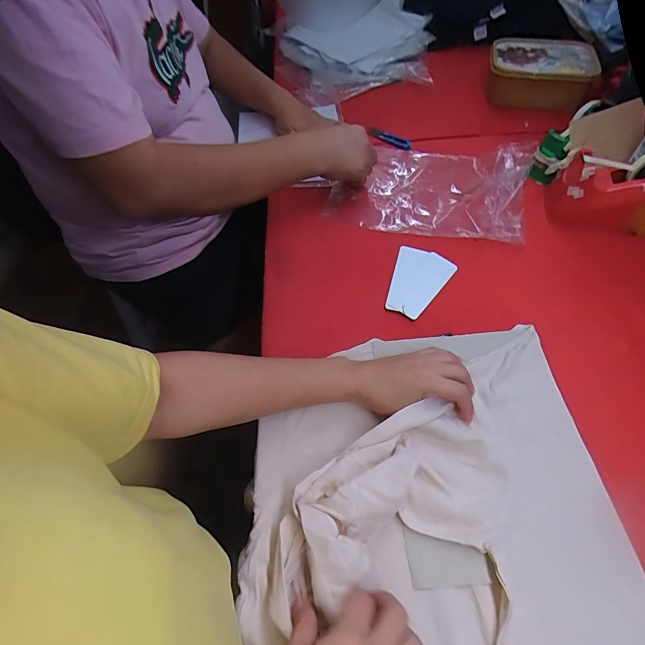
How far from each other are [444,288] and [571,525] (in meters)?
0.30

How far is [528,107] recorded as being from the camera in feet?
2.52

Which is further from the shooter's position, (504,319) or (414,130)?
(414,130)

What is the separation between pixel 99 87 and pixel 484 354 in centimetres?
53.8

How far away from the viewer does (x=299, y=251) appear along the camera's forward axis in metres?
0.55

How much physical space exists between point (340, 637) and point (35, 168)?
698 millimetres

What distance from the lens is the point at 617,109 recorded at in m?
0.59

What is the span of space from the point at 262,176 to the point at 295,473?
381 mm

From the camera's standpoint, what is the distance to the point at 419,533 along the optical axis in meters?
0.35

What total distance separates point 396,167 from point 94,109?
1.553ft

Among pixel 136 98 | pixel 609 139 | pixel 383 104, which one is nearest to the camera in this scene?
pixel 136 98

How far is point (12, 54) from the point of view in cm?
39.6

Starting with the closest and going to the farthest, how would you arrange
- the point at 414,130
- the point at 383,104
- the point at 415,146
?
the point at 415,146 → the point at 383,104 → the point at 414,130

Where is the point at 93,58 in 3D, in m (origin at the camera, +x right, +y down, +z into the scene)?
(-0.258, -0.297, 0.424)

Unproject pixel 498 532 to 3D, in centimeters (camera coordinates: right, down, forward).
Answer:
(16.3, 19.4, 35.0)

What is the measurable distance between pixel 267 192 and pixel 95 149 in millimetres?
207

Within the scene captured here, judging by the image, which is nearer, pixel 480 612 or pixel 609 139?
pixel 480 612

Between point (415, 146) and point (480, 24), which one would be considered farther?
point (480, 24)

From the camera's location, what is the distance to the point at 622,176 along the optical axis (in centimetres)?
54.5

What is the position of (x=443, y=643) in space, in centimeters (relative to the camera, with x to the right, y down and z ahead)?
(10.0, 26.5, 31.2)

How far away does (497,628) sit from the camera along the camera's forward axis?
0.31 meters

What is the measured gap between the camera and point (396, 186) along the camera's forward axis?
67.3cm

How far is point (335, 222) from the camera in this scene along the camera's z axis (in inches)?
23.54
